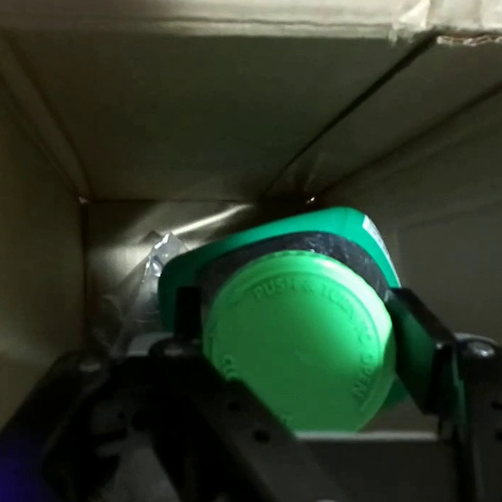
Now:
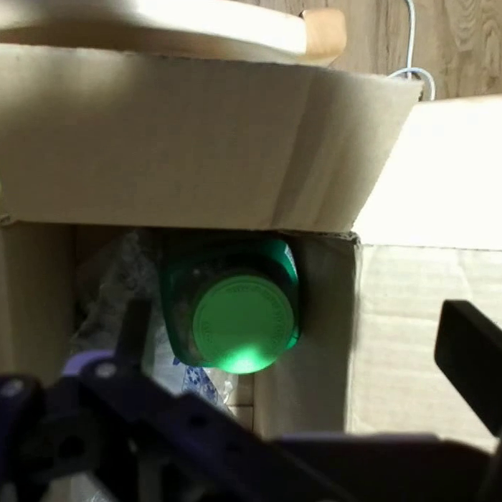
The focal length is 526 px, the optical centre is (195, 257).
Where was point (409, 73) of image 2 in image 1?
hidden
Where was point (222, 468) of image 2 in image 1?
on the gripper
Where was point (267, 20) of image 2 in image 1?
out of view
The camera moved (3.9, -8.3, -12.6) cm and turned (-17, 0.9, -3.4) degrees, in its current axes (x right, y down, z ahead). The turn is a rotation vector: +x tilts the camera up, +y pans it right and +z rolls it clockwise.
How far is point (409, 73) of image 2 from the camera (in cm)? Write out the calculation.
Match in image 1: hidden, so can't triangulate
Depth by eye ≈ 127.2 cm
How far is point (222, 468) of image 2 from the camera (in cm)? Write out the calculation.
Match in image 1: it moves with the camera, so can't triangulate
Depth by eye ≈ 8.0 cm
